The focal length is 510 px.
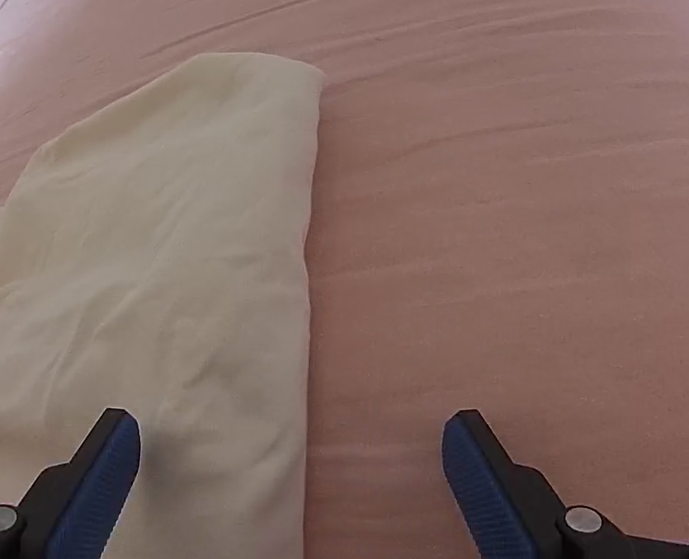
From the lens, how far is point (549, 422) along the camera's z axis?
0.388ft

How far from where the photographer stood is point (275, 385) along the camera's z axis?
0.13 meters

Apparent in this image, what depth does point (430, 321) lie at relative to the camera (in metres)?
0.14

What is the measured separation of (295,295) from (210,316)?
0.081ft

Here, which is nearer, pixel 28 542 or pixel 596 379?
pixel 28 542

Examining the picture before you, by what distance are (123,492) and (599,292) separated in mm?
131

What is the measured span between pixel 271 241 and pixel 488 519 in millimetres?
95

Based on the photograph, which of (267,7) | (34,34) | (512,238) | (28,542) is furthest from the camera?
(34,34)

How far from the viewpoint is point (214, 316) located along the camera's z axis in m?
0.13

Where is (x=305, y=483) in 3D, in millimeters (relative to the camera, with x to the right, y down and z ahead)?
(-10, 56, 131)

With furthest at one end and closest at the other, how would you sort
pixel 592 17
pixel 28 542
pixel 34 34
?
pixel 34 34
pixel 592 17
pixel 28 542

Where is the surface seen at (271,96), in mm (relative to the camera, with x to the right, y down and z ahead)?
(-25, -66, 173)

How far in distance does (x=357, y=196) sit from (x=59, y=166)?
0.14 meters

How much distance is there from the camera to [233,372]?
0.409 feet

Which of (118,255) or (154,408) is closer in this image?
(154,408)

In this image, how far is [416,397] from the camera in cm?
13.4

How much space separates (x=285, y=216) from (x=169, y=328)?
0.05 metres

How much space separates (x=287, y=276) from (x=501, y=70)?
4.82 inches

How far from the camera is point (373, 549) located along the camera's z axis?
0.12 meters

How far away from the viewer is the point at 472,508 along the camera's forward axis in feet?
0.30

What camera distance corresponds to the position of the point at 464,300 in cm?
14.3

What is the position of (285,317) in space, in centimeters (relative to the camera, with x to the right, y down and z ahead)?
(-1.6, 1.0, 13.7)

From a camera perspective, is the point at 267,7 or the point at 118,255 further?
the point at 267,7
